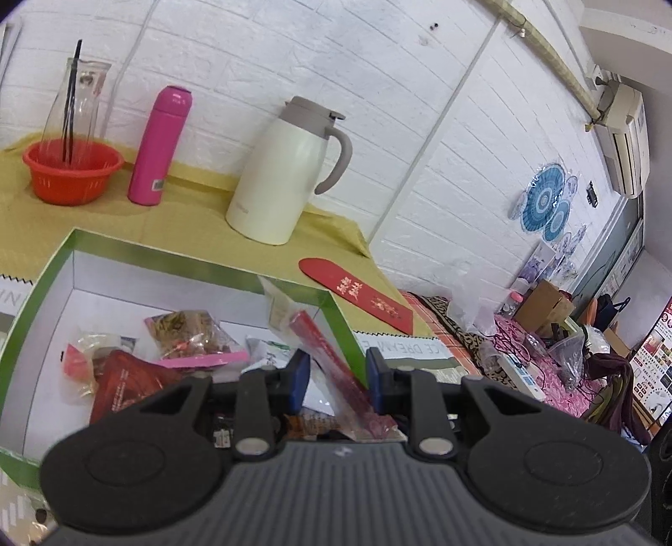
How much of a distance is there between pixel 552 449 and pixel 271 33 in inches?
24.73

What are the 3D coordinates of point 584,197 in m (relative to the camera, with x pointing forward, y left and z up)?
(1.204, -1.204, 0.413)

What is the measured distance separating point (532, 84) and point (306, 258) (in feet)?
2.842

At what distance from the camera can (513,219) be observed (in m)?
1.027

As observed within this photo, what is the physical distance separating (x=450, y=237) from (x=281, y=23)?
75.3cm

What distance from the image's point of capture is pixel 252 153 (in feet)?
1.630

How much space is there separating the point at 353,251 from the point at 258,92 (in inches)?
16.22

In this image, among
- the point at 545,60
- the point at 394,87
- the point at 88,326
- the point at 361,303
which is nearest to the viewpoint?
the point at 88,326

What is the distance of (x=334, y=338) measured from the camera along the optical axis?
315mm

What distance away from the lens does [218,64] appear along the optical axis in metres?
0.419

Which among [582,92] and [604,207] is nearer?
[582,92]

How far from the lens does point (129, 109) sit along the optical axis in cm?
39.0

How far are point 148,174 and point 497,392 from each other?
0.521 m

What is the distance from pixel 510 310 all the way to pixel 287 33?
4.593 feet

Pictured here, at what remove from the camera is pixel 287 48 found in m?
0.449

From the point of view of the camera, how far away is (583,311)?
2.258 metres

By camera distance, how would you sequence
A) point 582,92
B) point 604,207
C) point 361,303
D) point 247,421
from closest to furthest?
point 247,421 < point 361,303 < point 582,92 < point 604,207

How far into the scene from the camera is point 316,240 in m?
0.666

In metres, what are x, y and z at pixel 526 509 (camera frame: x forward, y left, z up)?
(0.037, -0.032, -0.040)

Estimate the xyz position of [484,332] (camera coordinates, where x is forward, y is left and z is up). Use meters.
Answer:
(0.925, -0.444, -0.173)

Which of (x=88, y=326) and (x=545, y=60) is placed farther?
(x=545, y=60)

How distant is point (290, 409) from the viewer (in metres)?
0.095

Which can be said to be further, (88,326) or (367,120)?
(367,120)
